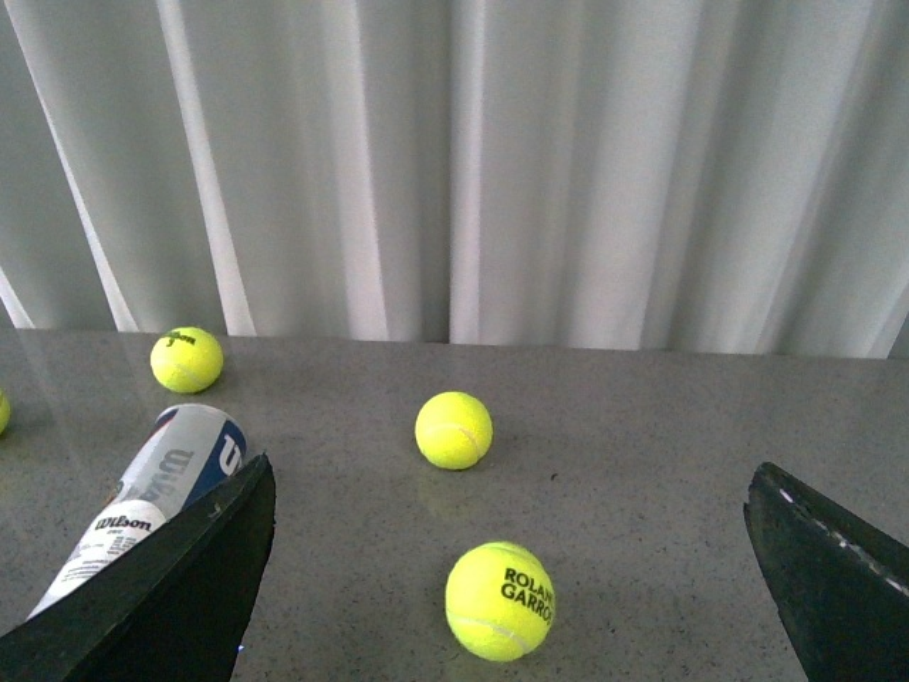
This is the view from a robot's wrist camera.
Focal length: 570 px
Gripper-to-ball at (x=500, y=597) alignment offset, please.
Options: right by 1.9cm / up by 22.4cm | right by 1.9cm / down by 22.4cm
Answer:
right by 1.9cm / down by 22.4cm
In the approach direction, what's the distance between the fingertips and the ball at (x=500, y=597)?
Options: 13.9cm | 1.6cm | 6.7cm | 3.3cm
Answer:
13.9cm
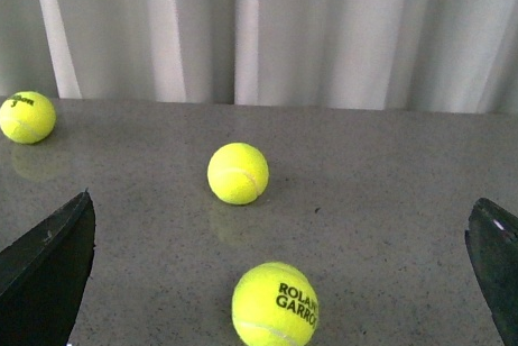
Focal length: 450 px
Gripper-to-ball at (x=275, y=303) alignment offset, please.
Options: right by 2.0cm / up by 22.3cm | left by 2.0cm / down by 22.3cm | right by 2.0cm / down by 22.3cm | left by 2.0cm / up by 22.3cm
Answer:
right by 2.0cm / down by 22.3cm
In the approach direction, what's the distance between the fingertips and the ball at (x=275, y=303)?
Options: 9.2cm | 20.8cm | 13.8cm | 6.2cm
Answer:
13.8cm
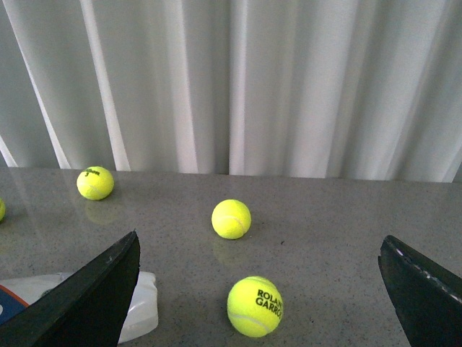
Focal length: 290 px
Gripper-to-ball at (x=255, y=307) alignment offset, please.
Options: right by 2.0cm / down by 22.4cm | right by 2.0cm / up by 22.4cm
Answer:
right by 2.0cm / down by 22.4cm
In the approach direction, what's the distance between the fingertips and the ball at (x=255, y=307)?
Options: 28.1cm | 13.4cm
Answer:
13.4cm
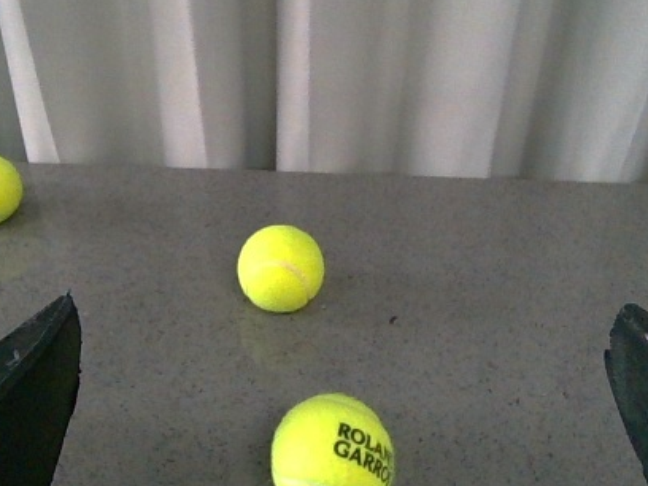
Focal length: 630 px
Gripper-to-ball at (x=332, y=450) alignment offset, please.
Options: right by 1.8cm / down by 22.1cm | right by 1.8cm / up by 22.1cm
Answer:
right by 1.8cm / down by 22.1cm
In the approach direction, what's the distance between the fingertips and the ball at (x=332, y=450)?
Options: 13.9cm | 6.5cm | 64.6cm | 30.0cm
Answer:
13.9cm
